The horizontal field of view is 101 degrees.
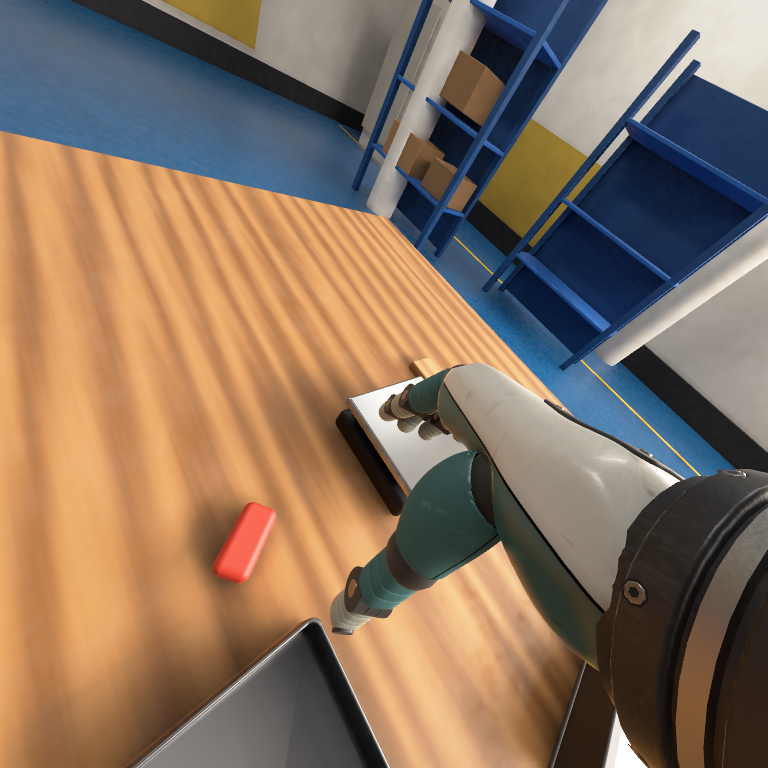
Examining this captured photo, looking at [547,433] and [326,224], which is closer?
[547,433]

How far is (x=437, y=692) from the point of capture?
0.902ft

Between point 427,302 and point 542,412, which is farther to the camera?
point 427,302

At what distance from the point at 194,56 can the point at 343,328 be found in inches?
220.10

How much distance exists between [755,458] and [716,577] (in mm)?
5395

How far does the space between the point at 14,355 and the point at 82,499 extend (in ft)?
0.522

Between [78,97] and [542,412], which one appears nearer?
[542,412]

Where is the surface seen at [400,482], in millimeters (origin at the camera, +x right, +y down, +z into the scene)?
(18, 105, 332)

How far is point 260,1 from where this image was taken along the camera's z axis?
3781 millimetres

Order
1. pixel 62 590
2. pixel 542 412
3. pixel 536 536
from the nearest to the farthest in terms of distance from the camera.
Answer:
pixel 536 536 < pixel 542 412 < pixel 62 590

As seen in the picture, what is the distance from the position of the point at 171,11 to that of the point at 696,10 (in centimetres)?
555.3

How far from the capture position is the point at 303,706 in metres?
0.229

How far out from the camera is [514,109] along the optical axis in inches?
102.76

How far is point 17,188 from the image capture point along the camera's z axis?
1.321 ft

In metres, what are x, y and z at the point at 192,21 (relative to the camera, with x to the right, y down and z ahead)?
(-2.220, -4.202, 3.622)

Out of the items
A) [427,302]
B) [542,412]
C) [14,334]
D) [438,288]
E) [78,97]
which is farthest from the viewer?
[78,97]

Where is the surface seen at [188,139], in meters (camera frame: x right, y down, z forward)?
(-1.507, -1.885, 2.409)

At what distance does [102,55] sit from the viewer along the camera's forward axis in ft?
8.638

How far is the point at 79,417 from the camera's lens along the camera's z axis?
0.279 meters

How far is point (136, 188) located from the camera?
0.513m

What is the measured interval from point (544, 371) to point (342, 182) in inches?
115.13

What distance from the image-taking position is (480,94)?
251.7 centimetres

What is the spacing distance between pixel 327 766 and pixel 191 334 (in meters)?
0.419
